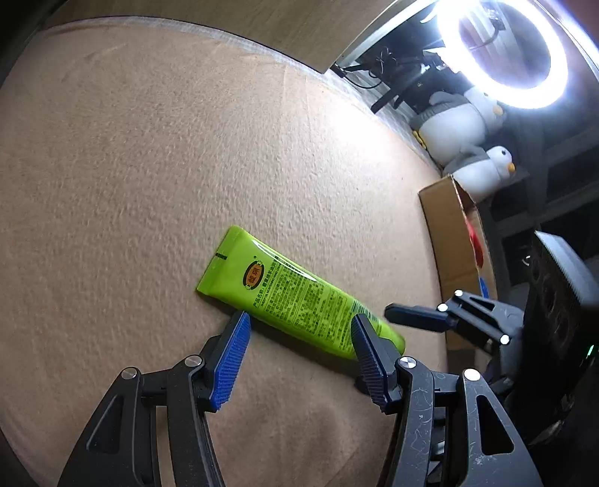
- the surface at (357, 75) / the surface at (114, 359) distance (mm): 571
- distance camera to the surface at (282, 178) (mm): 180
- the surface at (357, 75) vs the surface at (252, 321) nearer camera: surface at (252, 321)
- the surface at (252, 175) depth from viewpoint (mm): 164
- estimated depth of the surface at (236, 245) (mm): 129
